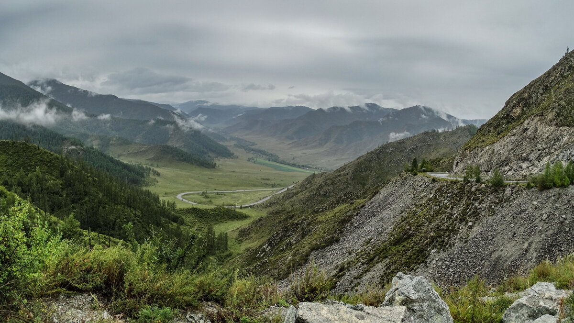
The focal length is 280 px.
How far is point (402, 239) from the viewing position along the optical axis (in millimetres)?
36188

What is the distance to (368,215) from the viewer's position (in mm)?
52031

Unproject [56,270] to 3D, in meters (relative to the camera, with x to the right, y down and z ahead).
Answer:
(-7.06, 3.32, 8.70)

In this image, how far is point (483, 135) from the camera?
78.3 m

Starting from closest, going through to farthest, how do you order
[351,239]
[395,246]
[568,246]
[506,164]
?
[568,246], [395,246], [351,239], [506,164]

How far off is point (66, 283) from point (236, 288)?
17.9 ft

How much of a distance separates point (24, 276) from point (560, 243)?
33452 millimetres

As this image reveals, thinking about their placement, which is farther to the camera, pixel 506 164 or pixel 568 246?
pixel 506 164

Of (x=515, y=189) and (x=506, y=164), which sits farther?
(x=506, y=164)

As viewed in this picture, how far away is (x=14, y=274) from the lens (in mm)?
7352

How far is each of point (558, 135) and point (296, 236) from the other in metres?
53.7

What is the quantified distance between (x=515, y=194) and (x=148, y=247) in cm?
3612

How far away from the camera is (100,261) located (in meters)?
9.57

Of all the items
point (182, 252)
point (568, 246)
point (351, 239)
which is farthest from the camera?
point (351, 239)

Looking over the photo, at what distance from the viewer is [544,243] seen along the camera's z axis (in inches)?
942

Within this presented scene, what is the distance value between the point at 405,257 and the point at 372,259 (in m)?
5.04

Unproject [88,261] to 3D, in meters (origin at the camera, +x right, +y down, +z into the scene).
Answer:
(-6.52, 3.26, 9.34)

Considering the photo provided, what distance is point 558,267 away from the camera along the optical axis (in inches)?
582

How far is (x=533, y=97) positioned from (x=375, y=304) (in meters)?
88.6

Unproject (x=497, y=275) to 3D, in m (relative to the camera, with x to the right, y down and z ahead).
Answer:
(17.64, 9.53, 23.81)

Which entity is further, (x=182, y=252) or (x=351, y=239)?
(x=351, y=239)

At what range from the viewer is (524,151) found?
5588 centimetres

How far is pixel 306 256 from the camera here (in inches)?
1909
